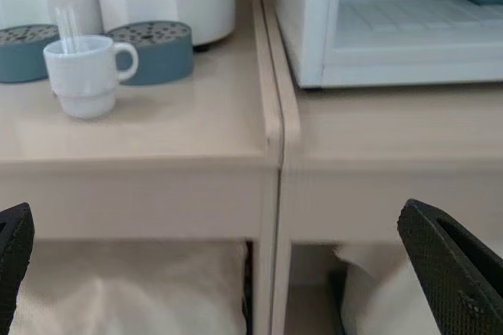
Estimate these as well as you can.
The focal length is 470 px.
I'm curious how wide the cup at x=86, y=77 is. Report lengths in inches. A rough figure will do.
Roughly 4 in.

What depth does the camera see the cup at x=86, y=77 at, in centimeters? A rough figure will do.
Roughly 50 cm.

